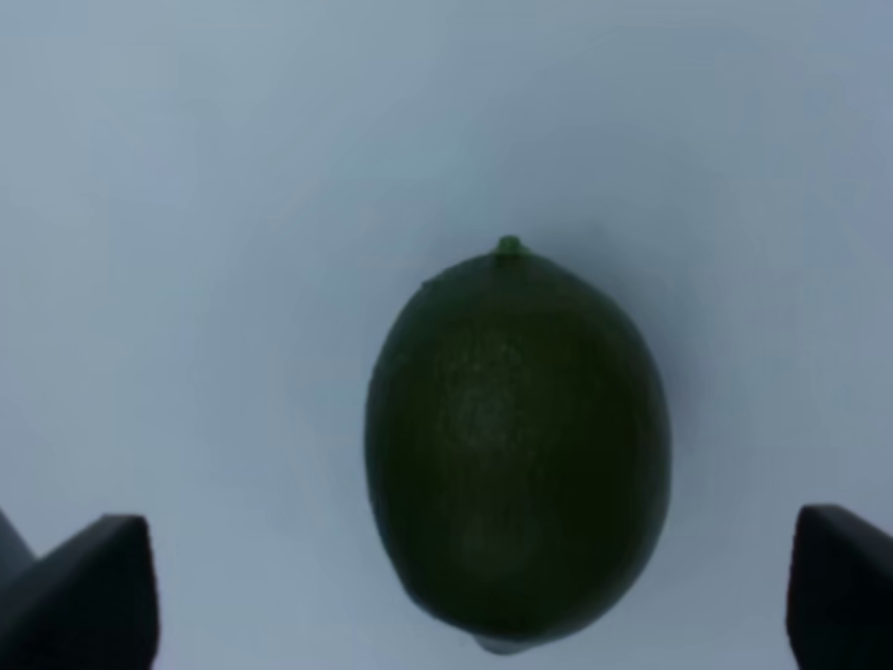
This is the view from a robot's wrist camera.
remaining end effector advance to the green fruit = 0.021 metres
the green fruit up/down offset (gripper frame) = up: 0.008 metres
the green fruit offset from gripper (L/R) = right: 0.009 metres
